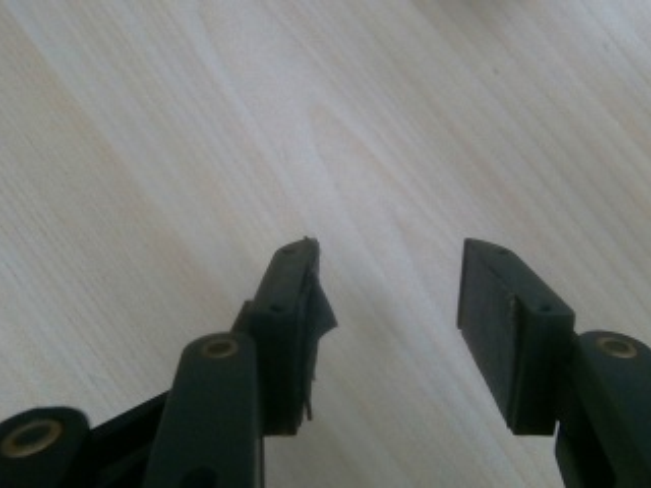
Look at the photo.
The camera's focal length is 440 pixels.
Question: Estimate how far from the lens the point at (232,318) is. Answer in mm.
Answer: roughly 152 millimeters

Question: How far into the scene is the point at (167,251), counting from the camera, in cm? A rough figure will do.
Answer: roughly 15 centimeters

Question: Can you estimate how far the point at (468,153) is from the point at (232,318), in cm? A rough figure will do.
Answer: roughly 10 centimeters

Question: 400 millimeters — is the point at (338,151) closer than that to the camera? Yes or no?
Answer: yes

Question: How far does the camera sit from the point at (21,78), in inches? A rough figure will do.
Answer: roughly 6 inches

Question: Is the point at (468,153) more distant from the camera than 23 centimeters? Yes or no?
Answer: no

